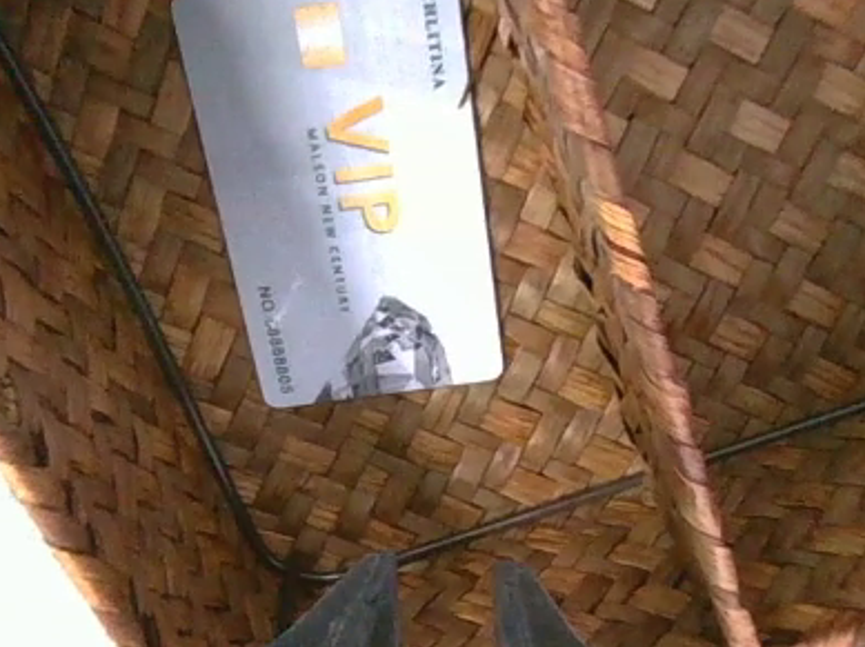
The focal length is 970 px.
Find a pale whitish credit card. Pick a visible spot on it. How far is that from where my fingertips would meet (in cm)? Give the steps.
Where the fingertips would meet: at (440, 577), depth ≈ 14.9 cm
Pale whitish credit card: at (325, 54), depth ≈ 18.7 cm
Ahead = object depth - fingertip depth = 18.7 - 14.9 = 3.8 cm
Right of the fingertips ≈ -2.4 cm
Down from the fingertips ≈ -9.6 cm
Total distance = sqrt(ahead^2 + right^2 + down^2) = sqrt(3.8^2 + (-2.4)^2 + (-9.6)^2) = 10.6 cm
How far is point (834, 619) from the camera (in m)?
0.169
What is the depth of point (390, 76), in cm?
18.9
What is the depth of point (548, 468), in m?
0.232
